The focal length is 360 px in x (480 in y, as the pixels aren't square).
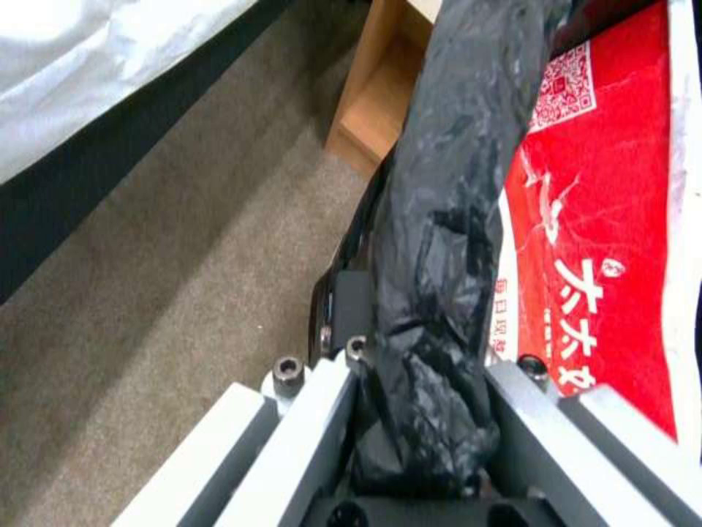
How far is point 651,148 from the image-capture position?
0.461ft

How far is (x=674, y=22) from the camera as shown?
141 millimetres

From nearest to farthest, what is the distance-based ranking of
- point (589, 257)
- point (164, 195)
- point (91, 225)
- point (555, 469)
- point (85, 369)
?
point (555, 469) → point (589, 257) → point (85, 369) → point (91, 225) → point (164, 195)

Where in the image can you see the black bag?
[439, 294]

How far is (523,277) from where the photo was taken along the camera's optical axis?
170 mm

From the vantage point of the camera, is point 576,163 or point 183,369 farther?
point 183,369

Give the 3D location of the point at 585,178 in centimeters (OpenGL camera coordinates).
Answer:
(10.4, 2.8, -15.7)

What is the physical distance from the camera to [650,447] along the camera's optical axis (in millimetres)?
67

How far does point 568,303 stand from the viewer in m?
0.156

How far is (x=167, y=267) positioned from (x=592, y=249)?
0.531 metres

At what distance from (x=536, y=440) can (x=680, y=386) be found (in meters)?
0.104

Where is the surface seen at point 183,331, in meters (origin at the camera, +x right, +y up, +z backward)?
(-0.237, -0.073, -0.507)

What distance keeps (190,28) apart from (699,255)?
0.250m

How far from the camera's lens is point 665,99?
138 mm

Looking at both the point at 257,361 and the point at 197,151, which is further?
the point at 197,151

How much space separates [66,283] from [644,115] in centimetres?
60.4

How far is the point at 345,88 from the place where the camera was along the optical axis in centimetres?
60.3

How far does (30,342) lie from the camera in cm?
44.1
